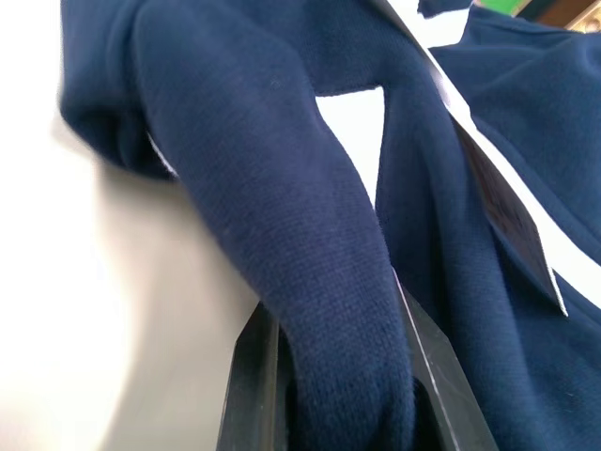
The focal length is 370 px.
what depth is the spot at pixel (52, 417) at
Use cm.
8.0 centimeters

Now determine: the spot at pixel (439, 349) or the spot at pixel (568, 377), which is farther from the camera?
the spot at pixel (568, 377)

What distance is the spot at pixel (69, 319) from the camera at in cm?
8.8 centimeters

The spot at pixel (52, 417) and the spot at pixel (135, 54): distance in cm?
7.9 centimeters

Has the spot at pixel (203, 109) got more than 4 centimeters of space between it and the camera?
yes

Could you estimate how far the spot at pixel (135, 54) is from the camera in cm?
7.4 centimeters

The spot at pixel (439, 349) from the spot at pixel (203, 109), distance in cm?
6.0 centimeters

